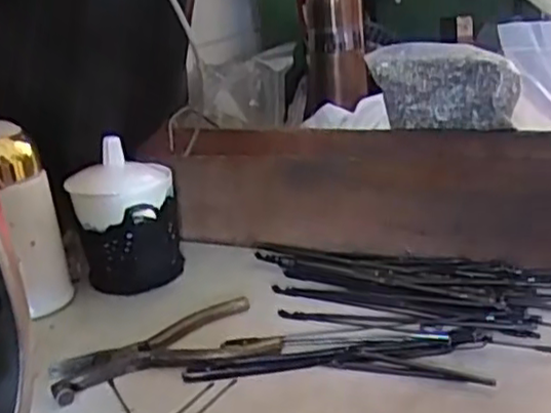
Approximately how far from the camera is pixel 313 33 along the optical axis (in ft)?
2.453

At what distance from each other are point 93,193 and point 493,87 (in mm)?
332

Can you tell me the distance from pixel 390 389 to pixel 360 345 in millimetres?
50

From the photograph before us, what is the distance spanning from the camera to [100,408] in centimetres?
46.8

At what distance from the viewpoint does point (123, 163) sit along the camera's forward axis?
2.004 ft

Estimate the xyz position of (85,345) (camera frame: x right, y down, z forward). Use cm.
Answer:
(-14.8, 10.9, 55.3)

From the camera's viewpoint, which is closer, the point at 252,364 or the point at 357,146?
the point at 252,364

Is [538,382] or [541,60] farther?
[541,60]

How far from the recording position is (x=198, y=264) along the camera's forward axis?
26.36 inches

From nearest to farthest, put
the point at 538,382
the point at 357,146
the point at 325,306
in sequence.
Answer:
the point at 538,382, the point at 325,306, the point at 357,146

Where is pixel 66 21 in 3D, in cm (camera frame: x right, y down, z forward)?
(-16.8, -14.9, 57.1)

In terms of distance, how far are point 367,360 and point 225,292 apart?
168 mm

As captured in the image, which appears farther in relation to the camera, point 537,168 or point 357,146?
point 357,146

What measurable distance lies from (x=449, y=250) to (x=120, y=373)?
29.2 cm

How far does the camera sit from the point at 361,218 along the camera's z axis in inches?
25.15

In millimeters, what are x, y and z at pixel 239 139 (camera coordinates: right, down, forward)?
(-34, -62, 668)

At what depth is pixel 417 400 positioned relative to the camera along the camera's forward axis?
0.442 m

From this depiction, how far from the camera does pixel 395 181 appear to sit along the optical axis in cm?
61.4

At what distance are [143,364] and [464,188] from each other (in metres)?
0.290

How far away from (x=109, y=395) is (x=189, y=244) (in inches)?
9.90

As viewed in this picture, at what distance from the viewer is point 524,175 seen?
1.874 ft

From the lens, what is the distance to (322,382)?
18.34 inches

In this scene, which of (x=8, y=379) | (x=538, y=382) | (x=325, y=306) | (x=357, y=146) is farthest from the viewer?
(x=357, y=146)
